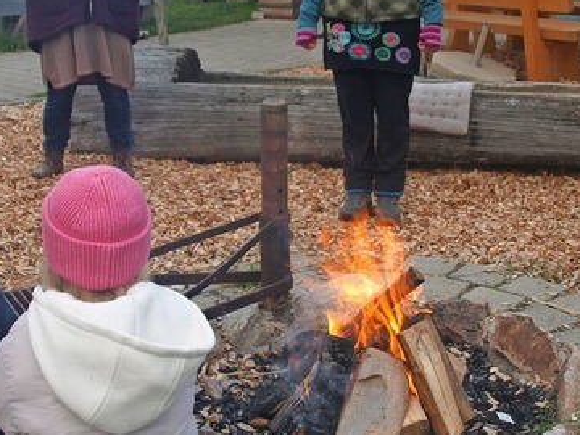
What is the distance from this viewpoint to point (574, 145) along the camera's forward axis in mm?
6249

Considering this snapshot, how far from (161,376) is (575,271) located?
301 centimetres

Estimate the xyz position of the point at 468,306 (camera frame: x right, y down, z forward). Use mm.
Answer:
(694, 348, 4309)

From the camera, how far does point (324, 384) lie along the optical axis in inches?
142

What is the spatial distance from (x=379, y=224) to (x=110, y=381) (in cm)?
349

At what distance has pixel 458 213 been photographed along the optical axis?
5.87 meters

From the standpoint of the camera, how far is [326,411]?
355 centimetres

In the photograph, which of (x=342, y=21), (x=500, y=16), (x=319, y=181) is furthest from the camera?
(x=500, y=16)

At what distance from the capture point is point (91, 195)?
7.92 ft

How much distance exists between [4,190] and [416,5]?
2.72 meters

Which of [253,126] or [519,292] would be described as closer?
[519,292]

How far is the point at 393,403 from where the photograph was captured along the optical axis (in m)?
3.52

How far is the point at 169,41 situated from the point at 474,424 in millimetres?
10263

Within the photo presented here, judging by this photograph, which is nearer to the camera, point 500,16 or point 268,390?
point 268,390

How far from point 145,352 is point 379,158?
354cm

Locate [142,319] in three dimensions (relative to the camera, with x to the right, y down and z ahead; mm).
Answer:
(-316, 219, 2382)

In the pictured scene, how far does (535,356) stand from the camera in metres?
4.04

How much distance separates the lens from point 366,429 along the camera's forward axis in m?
3.48

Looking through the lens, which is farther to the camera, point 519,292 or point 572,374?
point 519,292

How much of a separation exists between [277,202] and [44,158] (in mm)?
3089

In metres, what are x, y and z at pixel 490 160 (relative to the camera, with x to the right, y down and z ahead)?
(1.18, -0.34, 6.48)

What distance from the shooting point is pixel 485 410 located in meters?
3.77

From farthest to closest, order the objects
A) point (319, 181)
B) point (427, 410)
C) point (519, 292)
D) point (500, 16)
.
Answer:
point (500, 16) > point (319, 181) > point (519, 292) > point (427, 410)
